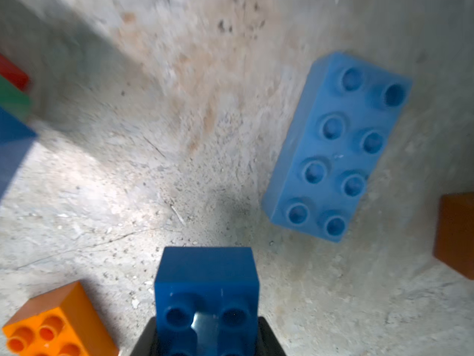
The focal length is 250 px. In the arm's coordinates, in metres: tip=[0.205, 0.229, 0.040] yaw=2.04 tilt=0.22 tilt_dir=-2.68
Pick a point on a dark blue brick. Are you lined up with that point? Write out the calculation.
Dark blue brick: pixel (207, 276)
Going straight down, the gripper lands at: (202, 331)
Gap right in the picture ~ 0.001 m
Gap up in the picture ~ 0.029 m
Picture right, in the arm's axes = (cos(yaw), sin(yaw)) = (cos(2.04), sin(2.04)) = (-0.452, 0.892)
Picture up, in the arm's axes = (-sin(yaw), cos(yaw)) = (-0.892, -0.452)
Move = gap right * picture right + gap up * picture up = 0.001 * (-0.452, 0.892) + 0.029 * (-0.892, -0.452) = (-0.026, -0.012) m
New position = tip + move = (0.205, 0.229) + (-0.026, -0.012) = (0.179, 0.217) m
Length of the move = sqrt((-0.026)**2 + (-0.012)**2) = 0.029 m
Lined up (within 0.02 m)? 0.029 >= 0.02, so no
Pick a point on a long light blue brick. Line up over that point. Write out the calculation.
Long light blue brick: pixel (335, 148)
Going straight down, the gripper lands at: (202, 331)
Gap right in the picture ~ 0.051 m
Gap up in the picture ~ 0.063 m
Picture right, in the arm's axes = (cos(yaw), sin(yaw)) = (cos(2.04), sin(2.04)) = (-0.452, 0.892)
Picture up, in the arm's axes = (-sin(yaw), cos(yaw)) = (-0.892, -0.452)
Move = gap right * picture right + gap up * picture up = 0.051 * (-0.452, 0.892) + 0.063 * (-0.892, -0.452) = (-0.079, 0.017) m
New position = tip + move = (0.205, 0.229) + (-0.079, 0.017) = (0.126, 0.246) m
Length of the move = sqrt((-0.079)**2 + 0.017**2) = 0.081 m
Lined up already (within 0.02 m)? 0.081 >= 0.02, so no
